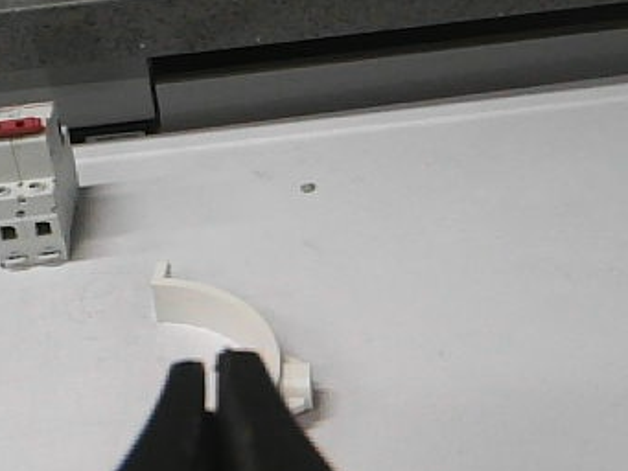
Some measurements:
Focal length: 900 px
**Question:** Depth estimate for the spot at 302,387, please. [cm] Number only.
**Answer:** 35.2

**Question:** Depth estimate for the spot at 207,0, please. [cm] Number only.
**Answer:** 51.7

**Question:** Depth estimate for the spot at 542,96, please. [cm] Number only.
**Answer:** 58.3

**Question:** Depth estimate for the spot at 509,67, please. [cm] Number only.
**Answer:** 58.9

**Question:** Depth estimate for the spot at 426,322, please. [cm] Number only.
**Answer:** 40.4

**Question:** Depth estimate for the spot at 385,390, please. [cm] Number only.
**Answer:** 37.0

